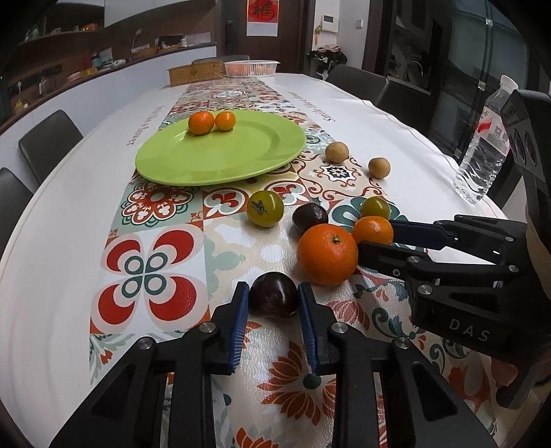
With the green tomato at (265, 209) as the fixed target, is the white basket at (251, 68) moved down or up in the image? Down
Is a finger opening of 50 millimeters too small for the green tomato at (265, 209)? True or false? False
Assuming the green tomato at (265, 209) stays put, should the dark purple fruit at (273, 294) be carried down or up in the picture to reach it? Up
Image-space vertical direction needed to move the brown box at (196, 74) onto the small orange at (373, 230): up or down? Down
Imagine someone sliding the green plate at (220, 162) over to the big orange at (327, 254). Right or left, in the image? Right
